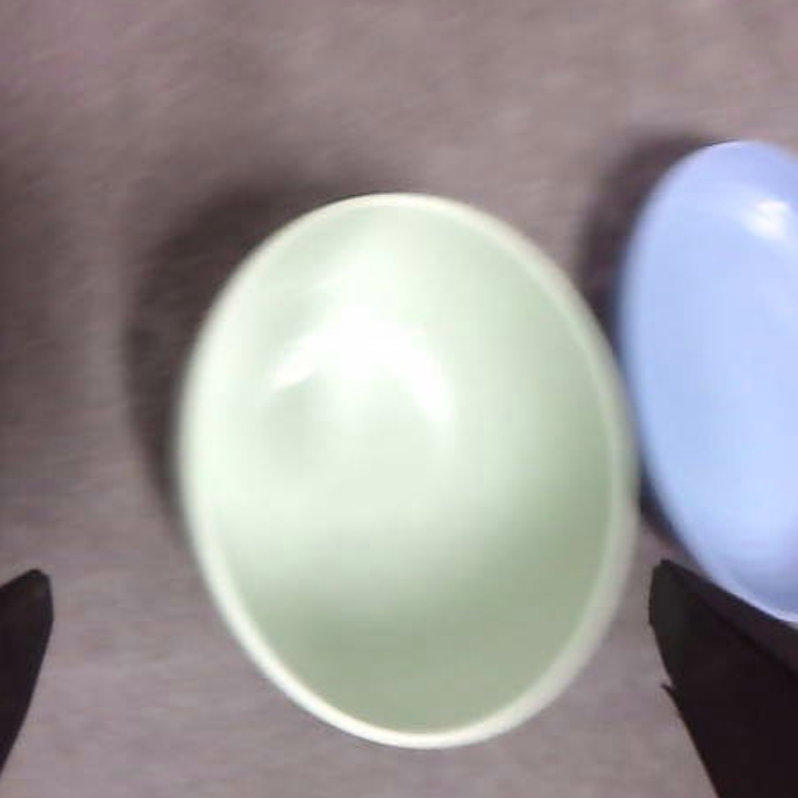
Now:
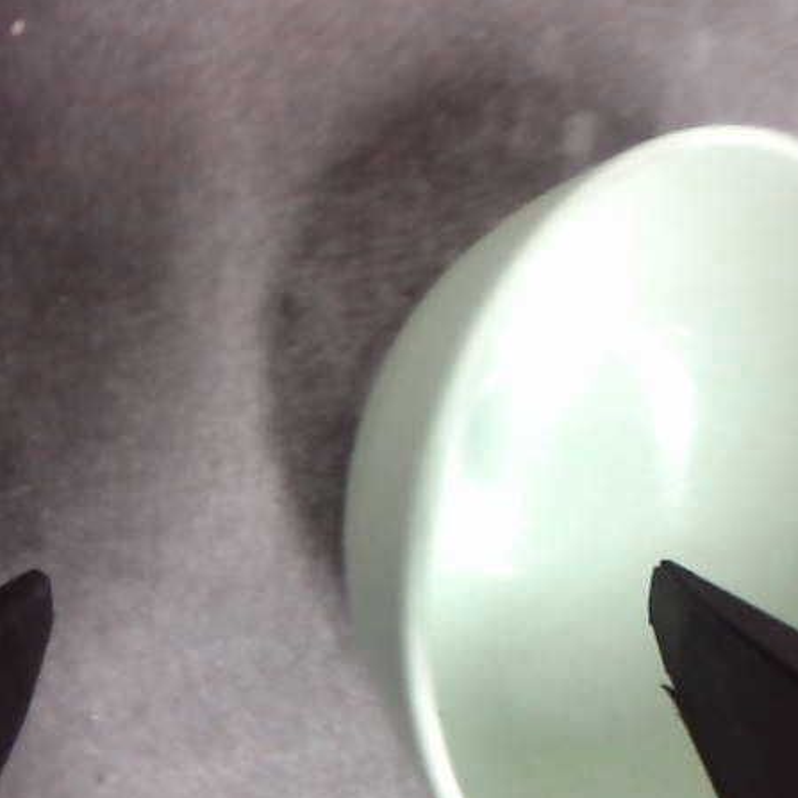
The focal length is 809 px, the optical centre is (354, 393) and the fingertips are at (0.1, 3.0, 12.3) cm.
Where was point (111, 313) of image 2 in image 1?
[11, 341]
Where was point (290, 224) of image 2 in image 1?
[137, 282]
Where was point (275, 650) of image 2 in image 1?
[147, 582]
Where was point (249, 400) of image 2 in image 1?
[113, 400]
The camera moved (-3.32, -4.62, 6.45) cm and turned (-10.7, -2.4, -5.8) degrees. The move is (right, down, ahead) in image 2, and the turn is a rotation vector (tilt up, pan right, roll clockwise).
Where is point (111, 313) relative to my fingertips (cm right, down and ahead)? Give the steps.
Match in image 1: (11, 341)
Lens distortion: small
With the camera's turn undone = (11, 341) rotated by (10.7, 2.4, 5.8) degrees = (54, 154)
Disparity in y = 154 − 313 = -159 px
Pixels from centre = 154 − 393 = -239 px
Depth = (focal length × move down − pixels from centre × move ahead) / disparity = (809 × (-4.62) − (-239) × 6.45) / (-159) = (-3737.58 − (-1541.55)) / (-159) = -2196.03 / (-159) = 13.8 cm
Right of the camera = (x − centre x) × depth / focal length = (111 − 354) × 13.8 / 809 = -4.1 cm
Down from the camera = (y − centre y) × depth / focal length = (313 − 393) × 13.8 / 809 = -1.4 cm
From the fingertips = (right, down, depth) − fingertips = (-4.1, -1.4, 13.8) − (0.1, 3.0, 12.3) = (-4.2, -4.4, 1.5) cm
Is that point where the fingertips would close? no
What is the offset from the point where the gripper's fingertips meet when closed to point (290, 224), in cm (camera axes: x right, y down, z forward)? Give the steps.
Match in image 1: (137, 282)
Lens distortion: small
With the camera's turn undone = (137, 282) rotated by (10.7, 2.4, 5.8) degrees = (184, 103)
Disparity in y = 103 − 224 = -121 px
Pixels from centre = 103 − 393 = -290 px
Depth = (focal length × move down − pixels from centre × move ahead) / disparity = (809 × (-4.62) − (-290) × 6.45) / (-121) = (-3737.58 − (-1870.5)) / (-121) = -1867.08 / (-121) = 15.4 cm
Right of the camera = (x − centre x) × depth / focal length = (290 − 354) × 15.4 / 809 = -1.2 cm
Down from the camera = (y − centre y) × depth / focal length = (224 − 393) × 15.4 / 809 = -3.2 cm
From the fingertips = (right, down, depth) − fingertips = (-1.2, -3.2, 15.4) − (0.1, 3.0, 12.3) = (-1.3, -6.2, 3.1) cm
Is that point where the fingertips would close? no
